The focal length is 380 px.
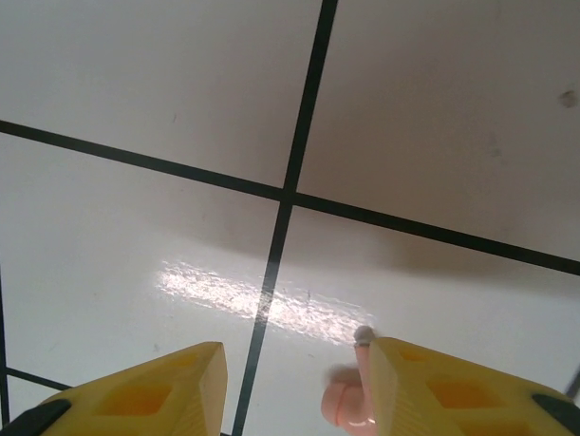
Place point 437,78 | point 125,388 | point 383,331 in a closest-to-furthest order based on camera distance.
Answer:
point 125,388
point 437,78
point 383,331

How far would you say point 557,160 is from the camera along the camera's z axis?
9.6 cm

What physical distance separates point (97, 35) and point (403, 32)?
83 millimetres

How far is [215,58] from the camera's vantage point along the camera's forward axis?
0.332ft

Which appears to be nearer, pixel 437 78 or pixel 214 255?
pixel 437 78

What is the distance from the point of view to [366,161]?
10.4cm

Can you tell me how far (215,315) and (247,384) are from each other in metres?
0.029

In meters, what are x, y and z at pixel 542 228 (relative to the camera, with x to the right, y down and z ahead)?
(0.069, 0.003, 0.102)

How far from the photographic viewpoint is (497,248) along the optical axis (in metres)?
0.106

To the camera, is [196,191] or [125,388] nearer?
[125,388]

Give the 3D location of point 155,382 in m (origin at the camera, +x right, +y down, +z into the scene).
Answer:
(-0.025, 0.031, 0.070)

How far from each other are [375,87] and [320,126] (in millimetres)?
17

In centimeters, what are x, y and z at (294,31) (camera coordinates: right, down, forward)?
(0.1, -4.8, 9.6)

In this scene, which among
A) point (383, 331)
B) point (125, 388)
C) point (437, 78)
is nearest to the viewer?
point (125, 388)

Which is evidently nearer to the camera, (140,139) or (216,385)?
(216,385)

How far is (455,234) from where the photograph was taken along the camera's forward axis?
0.106 meters

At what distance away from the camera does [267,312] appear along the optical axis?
0.123m

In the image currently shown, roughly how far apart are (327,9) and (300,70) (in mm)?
16

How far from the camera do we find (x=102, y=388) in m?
0.067

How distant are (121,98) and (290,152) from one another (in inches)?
2.03

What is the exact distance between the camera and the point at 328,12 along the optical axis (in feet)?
0.307

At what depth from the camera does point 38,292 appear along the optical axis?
13.5cm

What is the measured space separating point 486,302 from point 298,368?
0.210ft
